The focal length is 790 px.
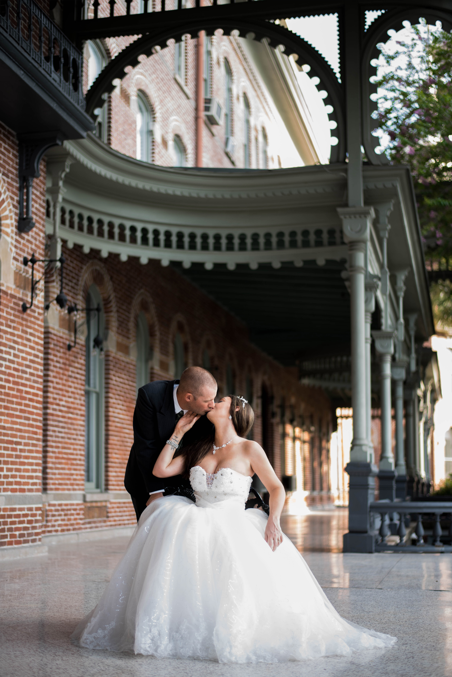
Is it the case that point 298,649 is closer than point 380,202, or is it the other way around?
point 298,649

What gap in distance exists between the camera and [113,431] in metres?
13.5

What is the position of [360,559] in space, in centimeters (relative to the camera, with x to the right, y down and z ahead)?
(162, 267, 950)

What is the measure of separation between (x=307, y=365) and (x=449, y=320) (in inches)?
297

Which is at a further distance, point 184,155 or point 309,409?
point 309,409

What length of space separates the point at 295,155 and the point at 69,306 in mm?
27920

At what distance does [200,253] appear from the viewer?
39.2ft

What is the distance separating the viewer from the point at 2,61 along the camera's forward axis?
25.4ft

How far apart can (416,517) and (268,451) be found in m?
6.31

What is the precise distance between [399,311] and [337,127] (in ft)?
18.5

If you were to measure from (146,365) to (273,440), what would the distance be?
10.5 meters

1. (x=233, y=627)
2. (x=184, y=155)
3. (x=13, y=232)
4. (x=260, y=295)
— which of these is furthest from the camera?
(x=184, y=155)

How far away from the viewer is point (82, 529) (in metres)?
12.1

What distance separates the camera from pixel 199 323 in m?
17.9

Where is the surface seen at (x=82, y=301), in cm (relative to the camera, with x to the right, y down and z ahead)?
(-225, -58, 1236)

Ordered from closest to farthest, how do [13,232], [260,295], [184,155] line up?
[13,232]
[260,295]
[184,155]

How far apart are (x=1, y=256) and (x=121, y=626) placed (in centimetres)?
560

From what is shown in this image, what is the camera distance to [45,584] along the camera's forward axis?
22.5ft

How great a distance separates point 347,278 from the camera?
11.2 metres

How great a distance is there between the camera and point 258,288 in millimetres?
15891

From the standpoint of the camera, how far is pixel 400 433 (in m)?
18.4

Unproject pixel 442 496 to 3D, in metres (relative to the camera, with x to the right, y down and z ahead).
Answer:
(5.32, 3.88, 19.38)

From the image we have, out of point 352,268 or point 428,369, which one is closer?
point 352,268
